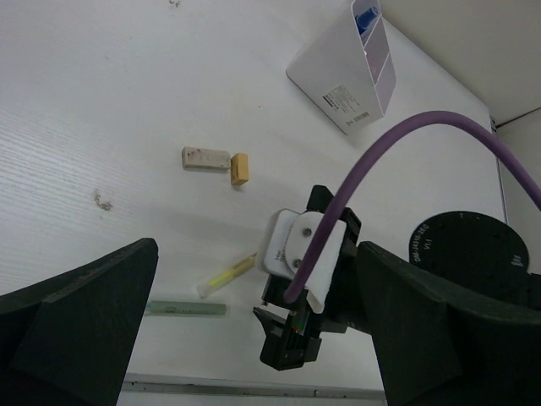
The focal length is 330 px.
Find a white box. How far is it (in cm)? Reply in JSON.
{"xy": [344, 71], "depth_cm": 43.4}
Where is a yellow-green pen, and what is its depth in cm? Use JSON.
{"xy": [218, 281], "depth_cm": 34.6}
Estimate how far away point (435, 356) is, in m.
0.080
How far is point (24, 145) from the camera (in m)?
0.282
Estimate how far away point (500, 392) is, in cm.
6.2
